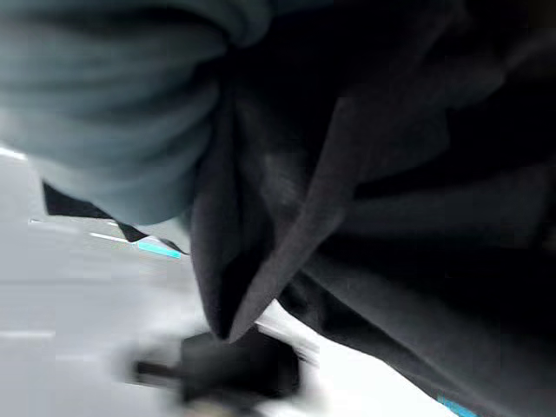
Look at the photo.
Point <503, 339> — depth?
3.2 inches.
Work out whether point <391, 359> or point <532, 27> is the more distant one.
Point <391, 359>.
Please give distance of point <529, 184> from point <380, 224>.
1.9 inches.
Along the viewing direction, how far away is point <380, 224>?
3.5 inches.
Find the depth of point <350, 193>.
2.9 inches.
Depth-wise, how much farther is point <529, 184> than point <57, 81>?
1.5 inches.
